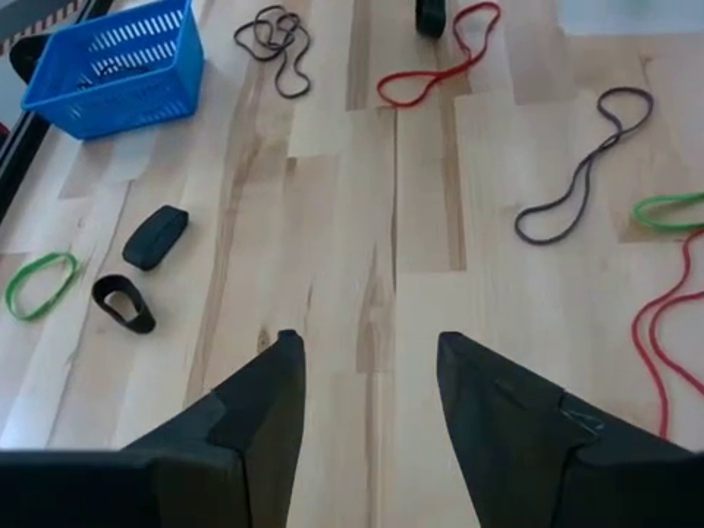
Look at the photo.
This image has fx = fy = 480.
Tell me the distance from the camera to the point at (612,374). -> 24.9 cm
Which object has the greater depth, the point at (395,198) or the point at (210,125)? -> the point at (210,125)
Camera-to-point at (616,21) range? -> 37.2 cm
Give me the depth of the point at (508,387). -> 7.7 cm
depth check: the point at (154,125) beyond the point at (110,307)? (yes/no) -> yes
Measure how far the point at (508,387) and the point at (210,125) are from each other. -> 40.1 cm
